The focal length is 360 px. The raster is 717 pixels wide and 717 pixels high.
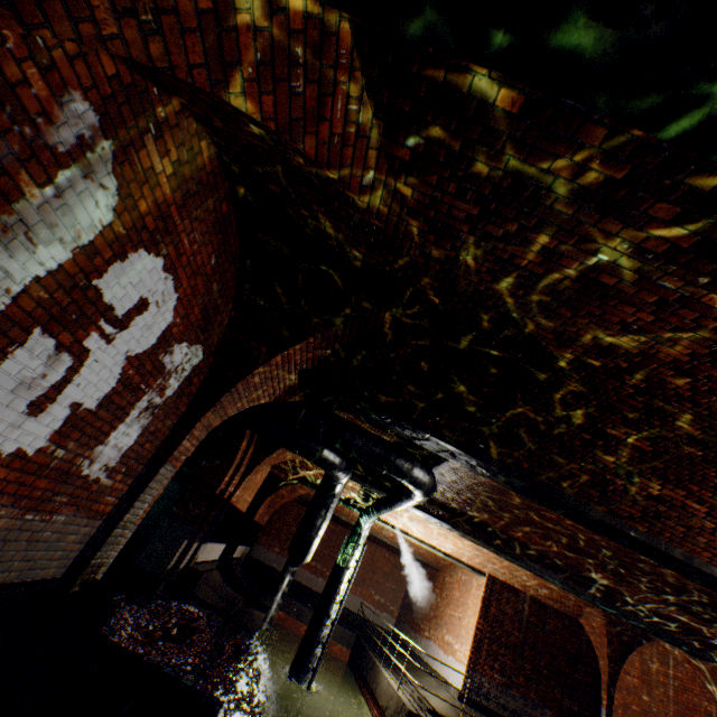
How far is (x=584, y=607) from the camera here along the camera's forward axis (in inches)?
498

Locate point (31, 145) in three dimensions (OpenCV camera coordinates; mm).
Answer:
(-1829, -1195, 2008)

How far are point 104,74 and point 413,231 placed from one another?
2.38 metres

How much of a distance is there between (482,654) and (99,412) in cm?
1504

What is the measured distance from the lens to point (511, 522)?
8.64m

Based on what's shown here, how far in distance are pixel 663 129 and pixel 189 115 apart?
3.19 meters

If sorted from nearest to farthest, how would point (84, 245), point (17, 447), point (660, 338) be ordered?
point (84, 245)
point (17, 447)
point (660, 338)

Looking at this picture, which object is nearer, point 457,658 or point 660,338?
point 660,338

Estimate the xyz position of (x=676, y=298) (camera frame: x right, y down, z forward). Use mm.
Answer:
(2333, -440, 2633)

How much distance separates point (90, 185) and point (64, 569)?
431 cm

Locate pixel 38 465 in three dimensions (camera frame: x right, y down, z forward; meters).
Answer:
(-2.76, 0.92, 3.09)

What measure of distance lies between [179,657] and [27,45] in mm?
8509

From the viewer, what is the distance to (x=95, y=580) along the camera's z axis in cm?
450

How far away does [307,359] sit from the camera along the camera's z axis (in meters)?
5.47

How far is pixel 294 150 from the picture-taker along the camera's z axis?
105 inches

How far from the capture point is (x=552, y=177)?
2252mm

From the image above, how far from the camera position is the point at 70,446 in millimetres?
3338

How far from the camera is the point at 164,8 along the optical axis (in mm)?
1716

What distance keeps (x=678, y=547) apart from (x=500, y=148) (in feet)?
21.0

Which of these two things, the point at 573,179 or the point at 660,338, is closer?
the point at 573,179

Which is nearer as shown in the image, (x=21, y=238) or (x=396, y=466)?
(x=21, y=238)

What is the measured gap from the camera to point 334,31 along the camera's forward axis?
2027 millimetres

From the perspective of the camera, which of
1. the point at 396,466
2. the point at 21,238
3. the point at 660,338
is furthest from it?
the point at 396,466
